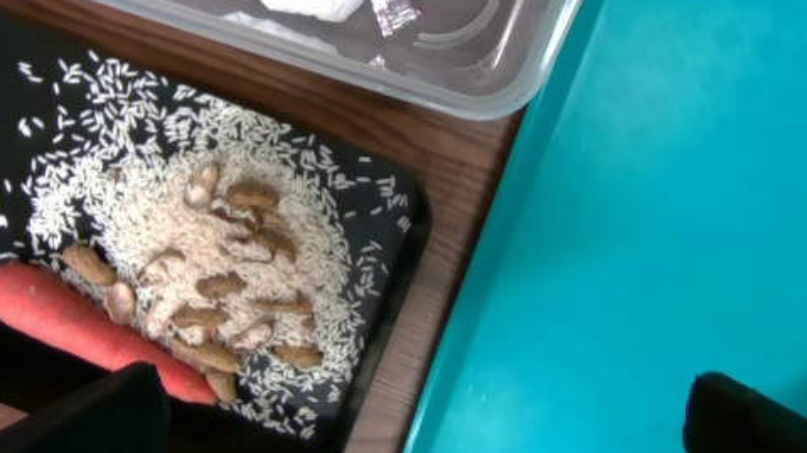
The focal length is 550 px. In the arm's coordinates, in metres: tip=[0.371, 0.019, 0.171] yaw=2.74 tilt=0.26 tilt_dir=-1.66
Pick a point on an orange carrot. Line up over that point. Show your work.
Orange carrot: pixel (31, 300)
Where the gripper would land: (457, 195)
Offset right in the image ≈ -0.217 m
Offset up in the image ≈ -0.056 m
Image right, in the arm's axes = (cos(yaw), sin(yaw)) = (cos(2.74), sin(2.74)) = (-0.920, 0.391)
Image up, in the arm's axes = (-sin(yaw), cos(yaw)) = (-0.391, -0.920)
Move = offset right × image right + offset up × image up = -0.217 × (-0.920, 0.391) + (-0.056) × (-0.391, -0.920) = (0.222, -0.033) m
Goal = tip + move = (0.371, 0.019) + (0.222, -0.033) = (0.593, -0.014) m
Length of the move = √(0.222² + (-0.033)²) = 0.224 m
Lined up to begin with (within 0.02 m)? 0.224 ≥ 0.02, so no
